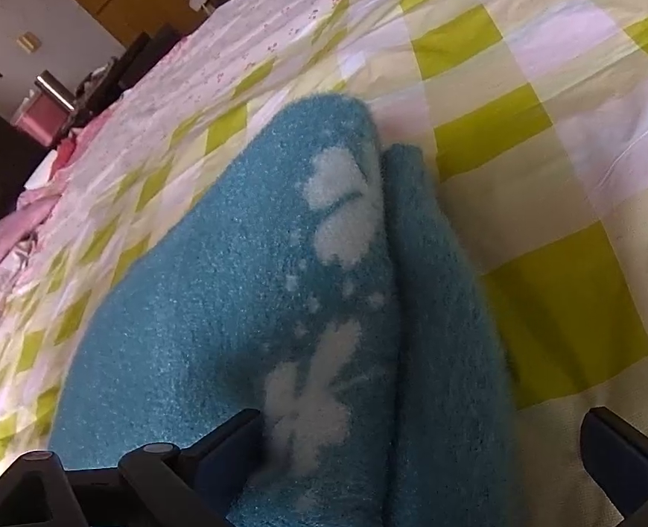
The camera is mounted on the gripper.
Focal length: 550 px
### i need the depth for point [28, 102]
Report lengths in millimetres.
1633 millimetres

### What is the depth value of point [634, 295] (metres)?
0.148 metres

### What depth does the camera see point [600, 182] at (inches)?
7.1 inches

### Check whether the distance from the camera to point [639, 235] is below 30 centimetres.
yes

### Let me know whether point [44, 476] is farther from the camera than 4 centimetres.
yes

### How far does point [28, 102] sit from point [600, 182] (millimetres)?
1899 millimetres

